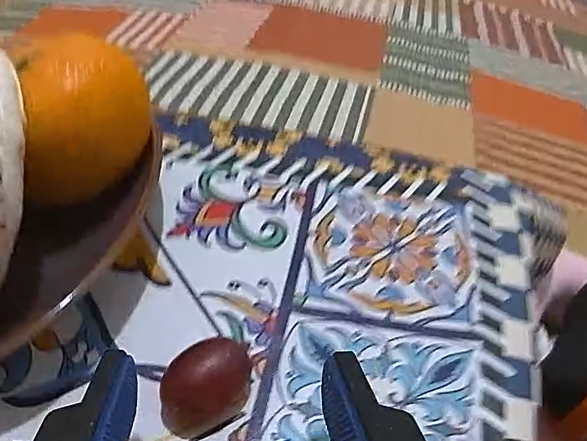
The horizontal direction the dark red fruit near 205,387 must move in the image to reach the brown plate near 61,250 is left.
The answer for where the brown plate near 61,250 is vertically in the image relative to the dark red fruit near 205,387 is up.
